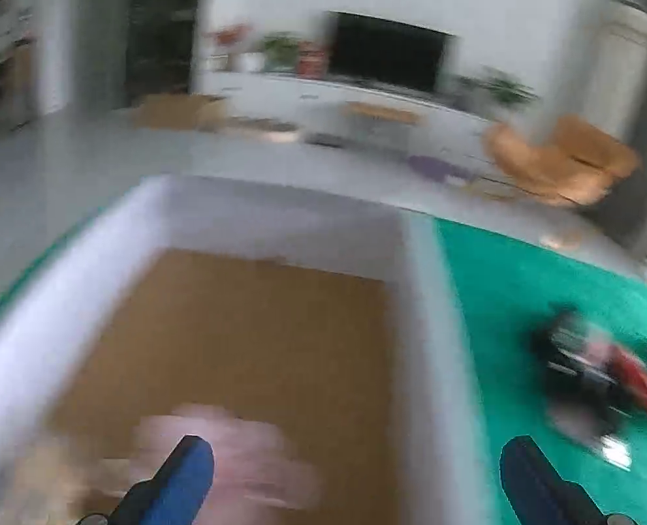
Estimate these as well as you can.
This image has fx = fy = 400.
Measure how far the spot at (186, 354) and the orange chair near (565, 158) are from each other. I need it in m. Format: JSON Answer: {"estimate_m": 2.23}
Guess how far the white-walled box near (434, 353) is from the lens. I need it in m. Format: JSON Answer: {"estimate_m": 0.25}
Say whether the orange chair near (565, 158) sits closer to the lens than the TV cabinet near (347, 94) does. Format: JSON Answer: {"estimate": true}
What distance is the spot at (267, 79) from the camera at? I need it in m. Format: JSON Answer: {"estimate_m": 2.66}
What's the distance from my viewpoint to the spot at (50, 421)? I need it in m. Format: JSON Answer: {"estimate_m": 0.25}
